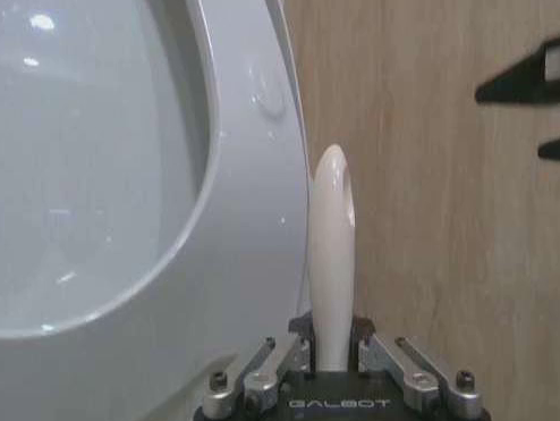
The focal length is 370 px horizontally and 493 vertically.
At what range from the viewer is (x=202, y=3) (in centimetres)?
28.2

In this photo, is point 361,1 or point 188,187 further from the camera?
point 361,1

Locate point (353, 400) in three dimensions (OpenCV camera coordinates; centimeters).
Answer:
(2.5, 4.8, 12.2)

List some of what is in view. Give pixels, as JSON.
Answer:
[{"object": "lid", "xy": [238, 276]}]

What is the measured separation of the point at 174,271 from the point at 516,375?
17.07 inches

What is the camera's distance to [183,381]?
0.26m

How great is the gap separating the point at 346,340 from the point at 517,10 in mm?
475

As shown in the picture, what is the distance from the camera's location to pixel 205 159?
0.972 ft

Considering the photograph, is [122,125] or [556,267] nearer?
[122,125]

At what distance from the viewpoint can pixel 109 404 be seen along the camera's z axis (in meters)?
0.23

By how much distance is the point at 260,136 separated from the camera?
0.907ft

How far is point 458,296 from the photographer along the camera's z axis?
495 mm

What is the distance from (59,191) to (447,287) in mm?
470

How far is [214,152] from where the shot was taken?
0.844 ft

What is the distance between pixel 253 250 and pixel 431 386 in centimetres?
16.9

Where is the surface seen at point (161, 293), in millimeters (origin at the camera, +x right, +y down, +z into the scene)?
(-73, 38, 233)

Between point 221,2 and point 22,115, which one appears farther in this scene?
point 221,2

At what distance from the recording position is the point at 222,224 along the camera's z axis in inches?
9.99
